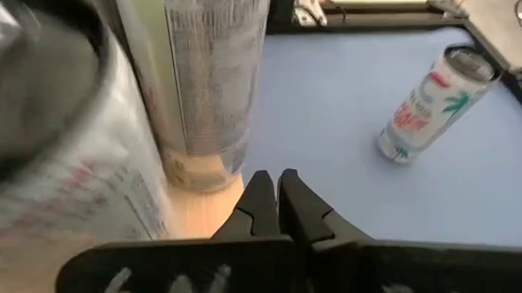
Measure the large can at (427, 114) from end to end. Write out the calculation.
True size ≈ 15.3 cm
Edges: (390, 158), (479, 54)
Size in pixels = √((479 − 390)² + (158 − 54)²) = 137 px
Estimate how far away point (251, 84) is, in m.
0.138
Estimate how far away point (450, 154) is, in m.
0.446
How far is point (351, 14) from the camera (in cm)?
60.3
